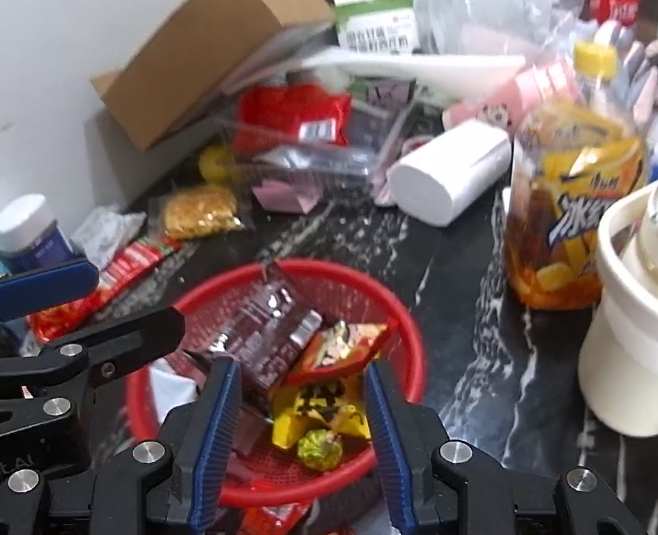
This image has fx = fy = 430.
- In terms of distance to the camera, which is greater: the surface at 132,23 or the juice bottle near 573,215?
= surface at 132,23
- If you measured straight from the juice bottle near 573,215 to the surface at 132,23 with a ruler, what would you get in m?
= 0.588
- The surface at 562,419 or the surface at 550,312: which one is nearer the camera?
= surface at 562,419
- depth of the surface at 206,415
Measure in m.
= 0.096
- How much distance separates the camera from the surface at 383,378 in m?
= 0.112
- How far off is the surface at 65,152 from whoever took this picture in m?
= 0.447
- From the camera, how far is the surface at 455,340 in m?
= 0.308
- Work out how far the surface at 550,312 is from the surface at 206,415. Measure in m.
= 0.297
